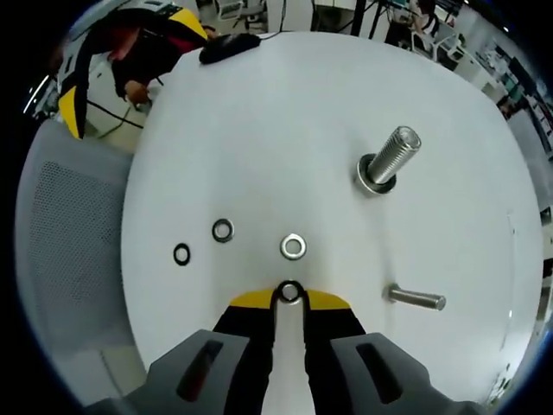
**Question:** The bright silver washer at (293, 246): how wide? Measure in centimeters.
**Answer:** 2.0 cm

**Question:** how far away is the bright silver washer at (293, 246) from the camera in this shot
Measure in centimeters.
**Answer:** 13.3 cm

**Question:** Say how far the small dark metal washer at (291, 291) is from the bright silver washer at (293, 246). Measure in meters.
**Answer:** 0.033 m

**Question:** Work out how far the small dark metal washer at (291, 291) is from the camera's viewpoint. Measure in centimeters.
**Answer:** 12.4 cm

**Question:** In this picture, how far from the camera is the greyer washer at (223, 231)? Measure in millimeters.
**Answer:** 138 mm

